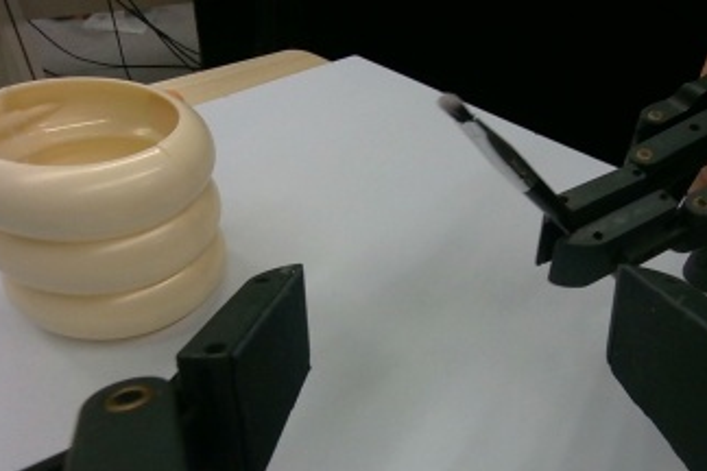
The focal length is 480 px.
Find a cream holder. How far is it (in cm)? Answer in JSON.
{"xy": [88, 192], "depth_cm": 17.7}
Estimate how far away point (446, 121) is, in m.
0.493
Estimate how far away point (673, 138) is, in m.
0.168
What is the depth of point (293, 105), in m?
0.459
